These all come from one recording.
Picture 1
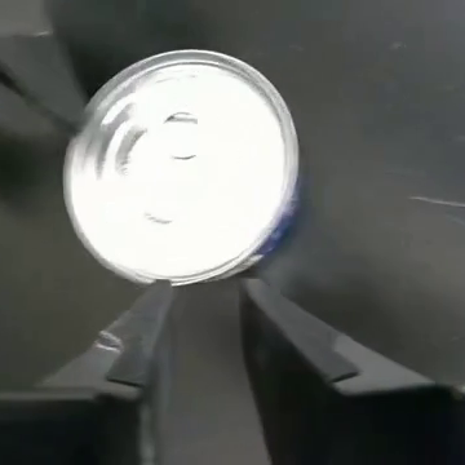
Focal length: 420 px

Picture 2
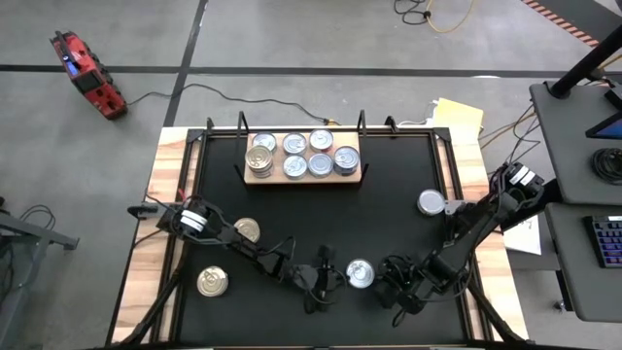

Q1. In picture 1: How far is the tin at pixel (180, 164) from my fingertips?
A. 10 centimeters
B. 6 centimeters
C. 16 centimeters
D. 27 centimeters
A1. B

